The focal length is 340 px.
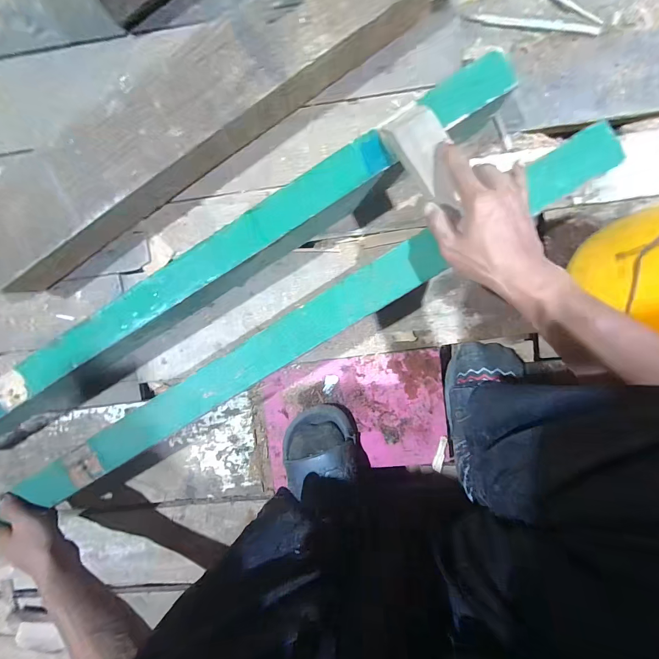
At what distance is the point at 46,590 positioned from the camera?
14.63 inches

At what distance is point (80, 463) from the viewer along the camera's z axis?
1.413 feet

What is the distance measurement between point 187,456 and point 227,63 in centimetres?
56.3

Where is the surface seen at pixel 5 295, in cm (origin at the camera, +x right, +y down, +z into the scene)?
(-50.6, -4.9, 49.4)

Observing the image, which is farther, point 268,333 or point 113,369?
point 113,369

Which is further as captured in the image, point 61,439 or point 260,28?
point 61,439

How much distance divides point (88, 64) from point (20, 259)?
311mm

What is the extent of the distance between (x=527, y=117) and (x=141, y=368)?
2.298 feet

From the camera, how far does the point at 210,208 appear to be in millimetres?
515

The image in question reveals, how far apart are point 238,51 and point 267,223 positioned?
0.686 feet

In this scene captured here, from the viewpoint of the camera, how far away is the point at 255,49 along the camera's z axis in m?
0.434

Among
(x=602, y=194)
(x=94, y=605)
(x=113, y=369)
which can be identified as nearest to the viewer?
(x=94, y=605)

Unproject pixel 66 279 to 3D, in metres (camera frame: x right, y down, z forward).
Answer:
(-0.429, -0.077, 0.524)

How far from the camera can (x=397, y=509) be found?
0.511 metres

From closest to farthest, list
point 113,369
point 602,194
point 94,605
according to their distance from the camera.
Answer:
point 94,605
point 113,369
point 602,194

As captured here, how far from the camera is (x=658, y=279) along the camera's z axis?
0.365m

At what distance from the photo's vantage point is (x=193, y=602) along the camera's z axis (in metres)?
0.218

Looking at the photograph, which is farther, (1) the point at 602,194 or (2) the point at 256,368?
(1) the point at 602,194

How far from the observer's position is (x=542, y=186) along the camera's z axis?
430 mm

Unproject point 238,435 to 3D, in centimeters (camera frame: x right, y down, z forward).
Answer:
(-15.4, 17.9, 53.5)

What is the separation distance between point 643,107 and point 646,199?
0.395 feet

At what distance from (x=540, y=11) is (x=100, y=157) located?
2.087ft

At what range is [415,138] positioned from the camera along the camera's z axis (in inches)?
15.76
